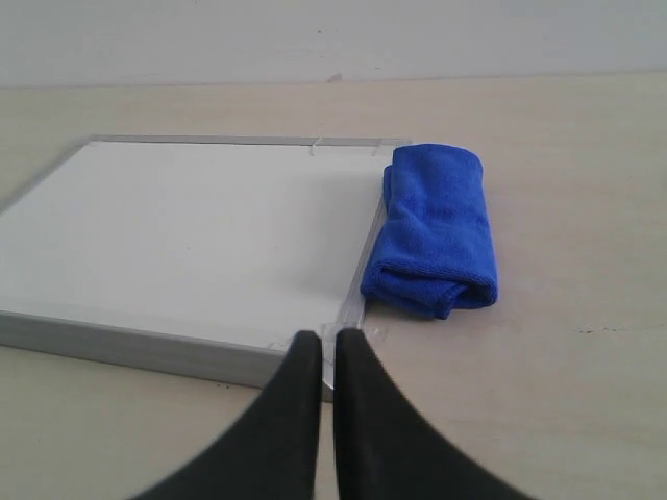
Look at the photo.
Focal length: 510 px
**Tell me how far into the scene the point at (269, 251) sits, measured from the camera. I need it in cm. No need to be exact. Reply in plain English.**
The distance between the lens and the point at (269, 251) is 42cm.

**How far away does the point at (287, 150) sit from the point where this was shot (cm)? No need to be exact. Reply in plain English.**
The z-distance from the camera to the point at (287, 150) is 56cm.

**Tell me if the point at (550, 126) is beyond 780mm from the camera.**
No

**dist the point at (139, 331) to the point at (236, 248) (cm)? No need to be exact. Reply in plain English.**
The straight-line distance between the point at (139, 331) and the point at (236, 248) is 11cm.

